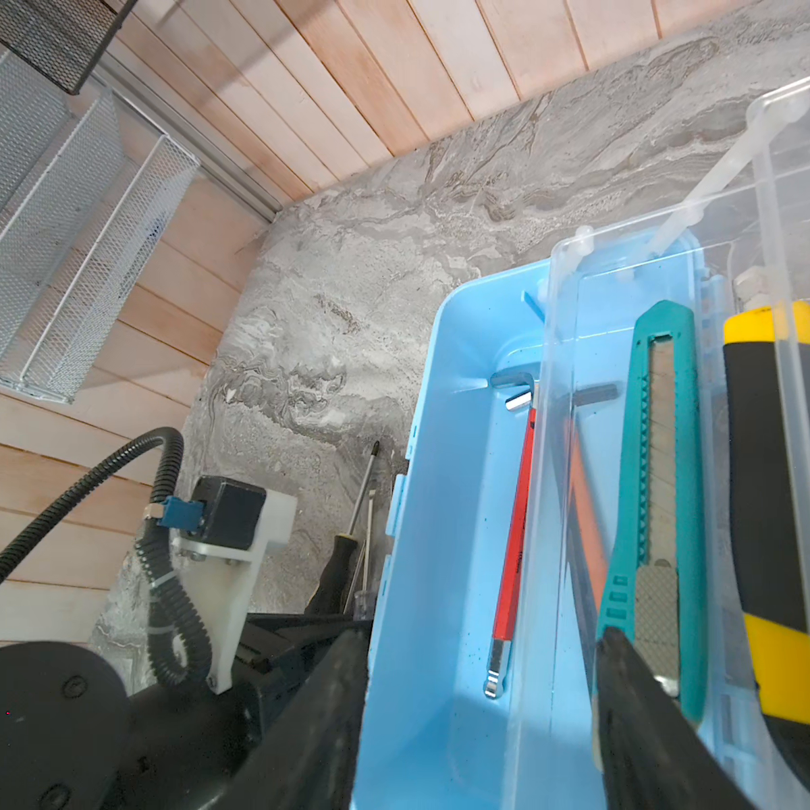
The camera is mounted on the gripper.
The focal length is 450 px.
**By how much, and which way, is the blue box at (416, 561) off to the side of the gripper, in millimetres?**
28 mm left

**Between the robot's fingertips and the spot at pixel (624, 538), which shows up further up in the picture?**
the spot at pixel (624, 538)

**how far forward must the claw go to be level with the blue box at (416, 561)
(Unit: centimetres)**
12.3 cm

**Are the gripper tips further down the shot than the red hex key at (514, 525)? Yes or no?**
yes

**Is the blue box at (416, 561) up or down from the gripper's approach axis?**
down

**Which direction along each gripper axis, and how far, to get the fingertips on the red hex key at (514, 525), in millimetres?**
28 mm right, then 97 mm down, then 147 mm forward

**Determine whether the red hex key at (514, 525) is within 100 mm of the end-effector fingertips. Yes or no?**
no

